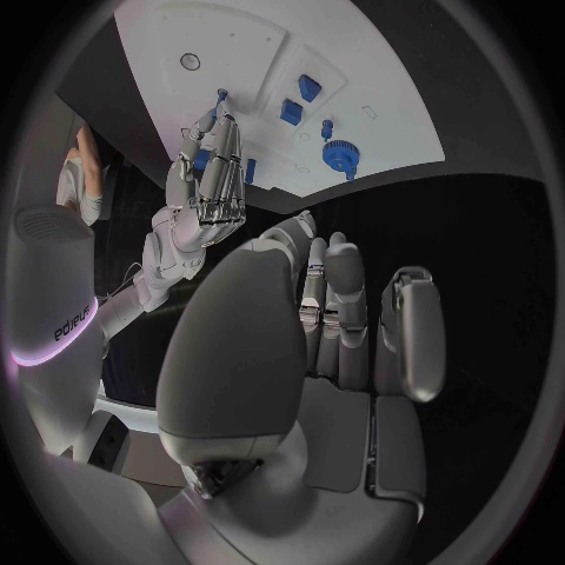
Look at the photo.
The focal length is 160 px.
Could you check if the spot at 286,127 is closer to the camera than 0.31 m? Write 1 for yes and 0 for no. Answer: 1
Say how far the spot at 286,127 is from the spot at 212,132. (in m) Roughly is fine. Just the number. Answer: 0.11
Find the distance between the spot at 258,221 and the spot at 277,179. (in m) Roughly is fine. Just the number. Answer: 0.96
how far is it the spot at 311,127 to the spot at 364,120
(in m) Roughly is fine. Just the number. Answer: 0.07
